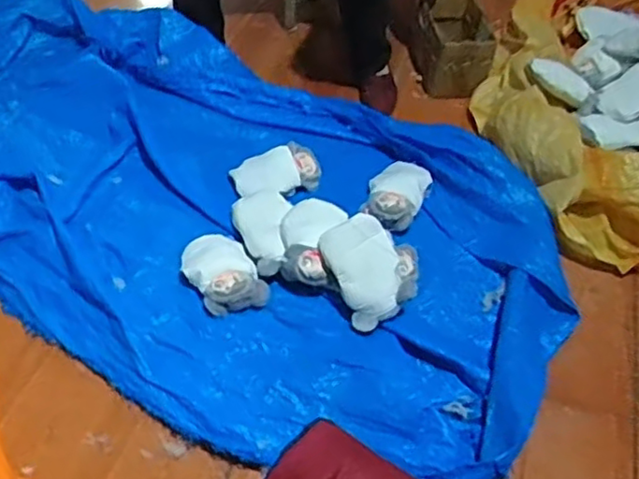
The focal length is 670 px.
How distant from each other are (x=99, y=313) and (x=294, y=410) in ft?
1.241

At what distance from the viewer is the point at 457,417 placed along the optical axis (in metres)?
1.090

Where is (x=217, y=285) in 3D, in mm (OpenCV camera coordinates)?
(-182, 83, 1195)

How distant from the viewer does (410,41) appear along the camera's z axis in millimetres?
1649

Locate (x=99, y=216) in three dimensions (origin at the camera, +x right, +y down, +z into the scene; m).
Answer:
(-0.432, -0.045, 1.321)

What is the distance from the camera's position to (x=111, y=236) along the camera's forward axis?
51.16 inches

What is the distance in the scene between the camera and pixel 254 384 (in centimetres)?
112.3

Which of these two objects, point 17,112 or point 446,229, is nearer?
point 446,229

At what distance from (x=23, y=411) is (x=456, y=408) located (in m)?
0.695

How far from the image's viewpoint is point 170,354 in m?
1.144

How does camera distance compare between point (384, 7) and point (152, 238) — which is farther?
point (384, 7)

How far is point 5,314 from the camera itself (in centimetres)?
118.5

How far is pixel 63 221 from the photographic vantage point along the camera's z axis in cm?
126.9

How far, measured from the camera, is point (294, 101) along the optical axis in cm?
153.4

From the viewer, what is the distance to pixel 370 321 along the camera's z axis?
1181 millimetres

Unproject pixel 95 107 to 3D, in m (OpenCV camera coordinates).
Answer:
(-0.500, -0.296, 1.501)

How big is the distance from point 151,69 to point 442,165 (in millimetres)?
707

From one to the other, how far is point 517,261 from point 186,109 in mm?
816

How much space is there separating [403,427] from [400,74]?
955 millimetres

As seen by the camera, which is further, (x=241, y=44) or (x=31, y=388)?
(x=241, y=44)

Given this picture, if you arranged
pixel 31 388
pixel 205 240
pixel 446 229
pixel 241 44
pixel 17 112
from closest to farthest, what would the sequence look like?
pixel 31 388 → pixel 205 240 → pixel 446 229 → pixel 17 112 → pixel 241 44

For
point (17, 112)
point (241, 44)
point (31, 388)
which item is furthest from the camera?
point (241, 44)

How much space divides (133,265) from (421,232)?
57.6cm
